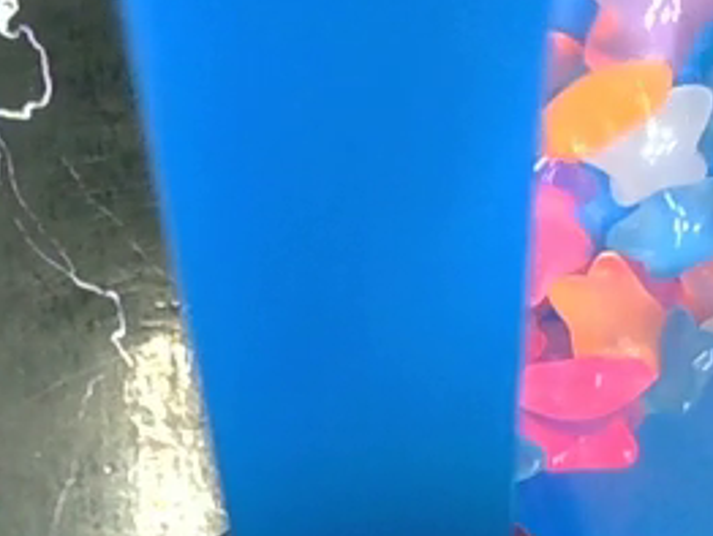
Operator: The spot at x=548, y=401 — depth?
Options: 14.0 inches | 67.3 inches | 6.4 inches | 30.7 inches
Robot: 6.4 inches
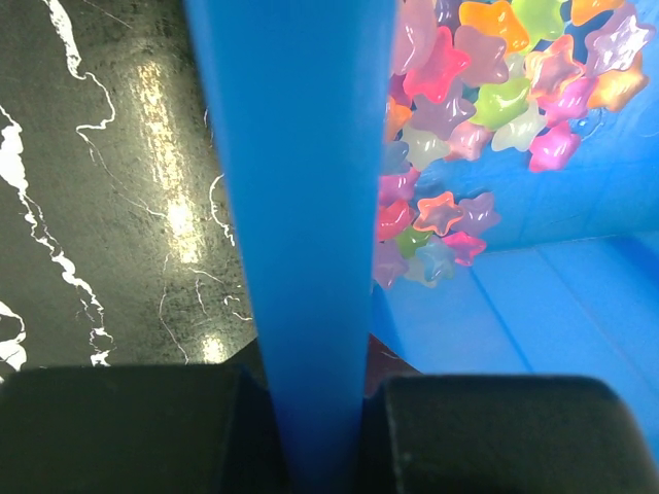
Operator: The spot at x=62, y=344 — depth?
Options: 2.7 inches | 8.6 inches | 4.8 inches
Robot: 8.6 inches
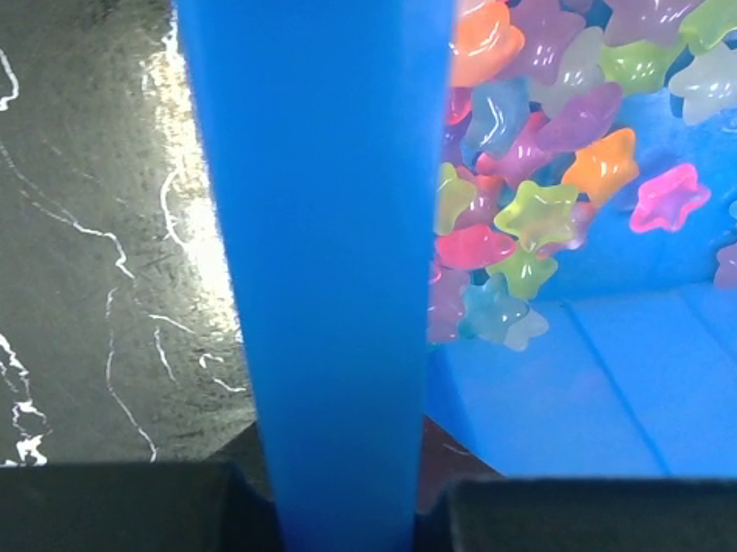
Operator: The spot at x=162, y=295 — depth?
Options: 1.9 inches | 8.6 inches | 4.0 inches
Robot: 8.6 inches
